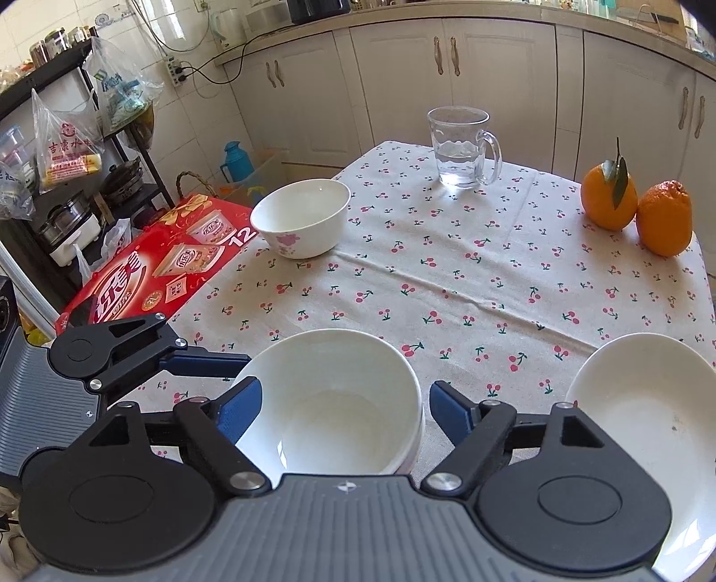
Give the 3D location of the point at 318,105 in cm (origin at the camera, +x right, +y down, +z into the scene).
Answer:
(-12.9, -90.6, 129.6)

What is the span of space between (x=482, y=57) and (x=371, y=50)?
16.41 inches

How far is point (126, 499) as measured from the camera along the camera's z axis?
0.04 meters

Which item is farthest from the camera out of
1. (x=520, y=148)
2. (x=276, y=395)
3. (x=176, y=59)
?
(x=176, y=59)

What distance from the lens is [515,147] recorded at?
940 millimetres

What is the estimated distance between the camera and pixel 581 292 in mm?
259

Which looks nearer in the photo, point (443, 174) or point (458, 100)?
point (443, 174)

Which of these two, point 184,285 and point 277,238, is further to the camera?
point 184,285

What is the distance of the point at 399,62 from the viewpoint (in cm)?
94.5

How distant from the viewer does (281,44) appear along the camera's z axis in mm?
1105

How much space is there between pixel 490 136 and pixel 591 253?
0.18 metres

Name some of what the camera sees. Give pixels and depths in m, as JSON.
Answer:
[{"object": "red box", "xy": [148, 264], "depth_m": 0.499}]

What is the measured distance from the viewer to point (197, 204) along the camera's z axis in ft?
1.96

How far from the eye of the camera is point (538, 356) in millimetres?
232

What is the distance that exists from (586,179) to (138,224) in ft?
5.20

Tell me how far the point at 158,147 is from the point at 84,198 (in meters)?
0.56

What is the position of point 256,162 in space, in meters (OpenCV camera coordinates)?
(-0.502, -0.795, 1.664)

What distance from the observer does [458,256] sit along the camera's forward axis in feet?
1.05
